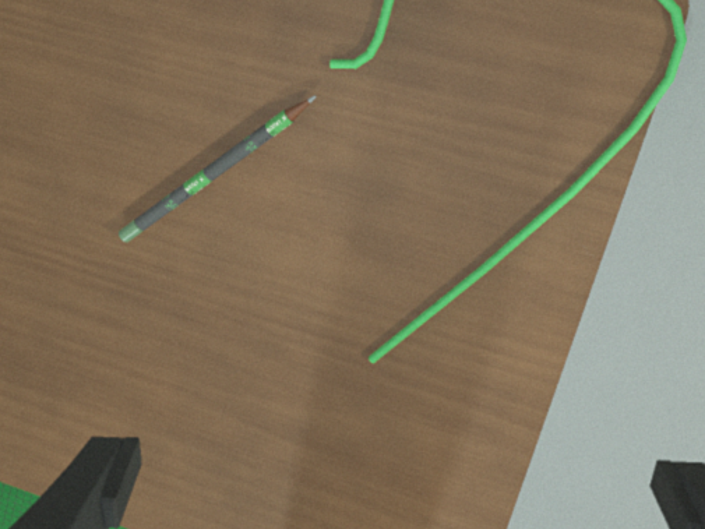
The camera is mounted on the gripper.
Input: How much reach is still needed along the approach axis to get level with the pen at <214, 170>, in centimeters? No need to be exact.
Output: 31 cm
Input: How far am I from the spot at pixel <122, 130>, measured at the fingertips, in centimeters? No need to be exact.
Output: 37 cm
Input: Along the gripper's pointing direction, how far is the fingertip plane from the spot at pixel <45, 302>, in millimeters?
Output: 329 mm
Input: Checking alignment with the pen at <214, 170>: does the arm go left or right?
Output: left
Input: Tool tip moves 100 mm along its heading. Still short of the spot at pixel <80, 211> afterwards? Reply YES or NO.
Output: YES
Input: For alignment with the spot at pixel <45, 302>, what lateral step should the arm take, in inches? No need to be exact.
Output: 8 in to the left
